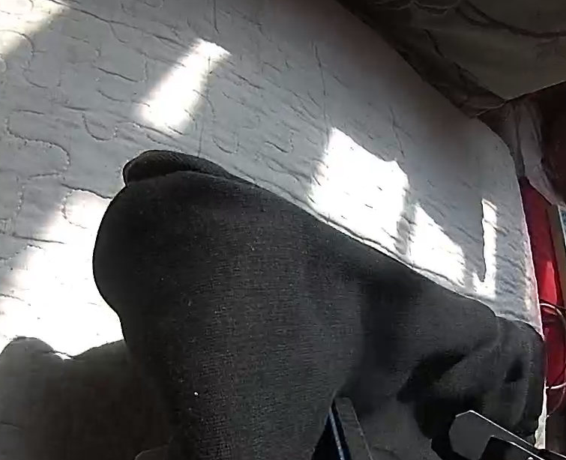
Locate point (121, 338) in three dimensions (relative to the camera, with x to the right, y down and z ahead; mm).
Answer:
(-63, 41, 169)

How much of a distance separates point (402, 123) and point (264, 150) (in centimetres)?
20.1

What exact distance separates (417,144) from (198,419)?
38.2 centimetres

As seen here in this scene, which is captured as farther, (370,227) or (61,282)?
(370,227)

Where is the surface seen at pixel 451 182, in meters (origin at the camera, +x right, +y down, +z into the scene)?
(0.172, -0.052, 0.452)

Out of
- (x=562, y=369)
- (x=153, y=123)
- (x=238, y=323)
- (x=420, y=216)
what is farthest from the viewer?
(x=562, y=369)

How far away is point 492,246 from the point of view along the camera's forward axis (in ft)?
1.57

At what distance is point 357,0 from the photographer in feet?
1.40

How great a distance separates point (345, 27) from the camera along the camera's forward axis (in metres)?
0.41

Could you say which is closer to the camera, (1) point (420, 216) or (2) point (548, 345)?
(1) point (420, 216)

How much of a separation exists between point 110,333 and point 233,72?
0.17 m

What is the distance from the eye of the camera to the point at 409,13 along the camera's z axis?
0.43 metres

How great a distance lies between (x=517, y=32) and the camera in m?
0.43

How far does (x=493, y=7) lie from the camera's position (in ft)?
1.34

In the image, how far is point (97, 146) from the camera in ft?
0.61

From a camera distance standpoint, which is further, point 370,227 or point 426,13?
point 426,13

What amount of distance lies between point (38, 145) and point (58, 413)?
0.11m

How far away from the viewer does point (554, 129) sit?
87.8 cm

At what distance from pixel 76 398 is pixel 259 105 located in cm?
19.3

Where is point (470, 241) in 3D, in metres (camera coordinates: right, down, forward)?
(0.188, 0.008, 0.440)

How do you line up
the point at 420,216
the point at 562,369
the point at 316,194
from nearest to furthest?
the point at 316,194, the point at 420,216, the point at 562,369

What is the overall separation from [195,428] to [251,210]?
0.05 metres

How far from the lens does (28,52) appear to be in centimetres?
17.9
